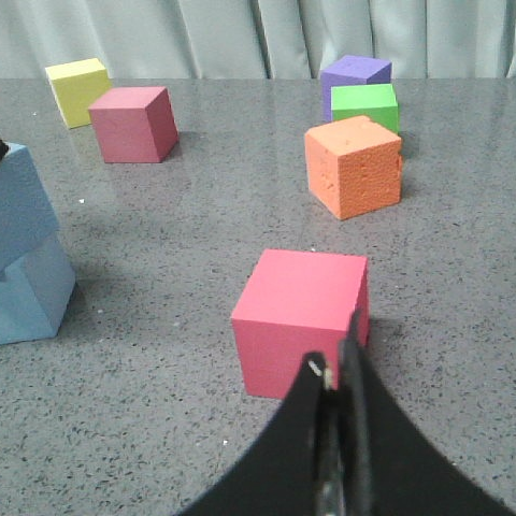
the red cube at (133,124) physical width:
3 in.
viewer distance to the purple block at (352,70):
23 in.
